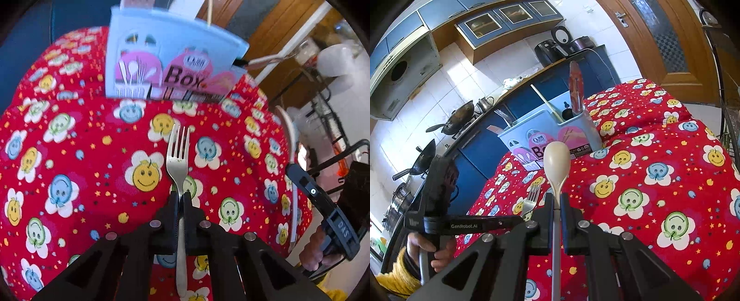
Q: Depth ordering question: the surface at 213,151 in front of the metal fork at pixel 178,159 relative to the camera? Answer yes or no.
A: No
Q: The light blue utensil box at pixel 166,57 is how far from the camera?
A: Approximately 4.8 in
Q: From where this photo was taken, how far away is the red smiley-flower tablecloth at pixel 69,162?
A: Approximately 4.1 in
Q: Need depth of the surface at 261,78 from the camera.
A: Approximately 45.4 in
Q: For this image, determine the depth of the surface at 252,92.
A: Approximately 11.8 in
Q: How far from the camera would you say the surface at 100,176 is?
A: Approximately 4.5 in
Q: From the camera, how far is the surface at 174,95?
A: Approximately 7.0 in
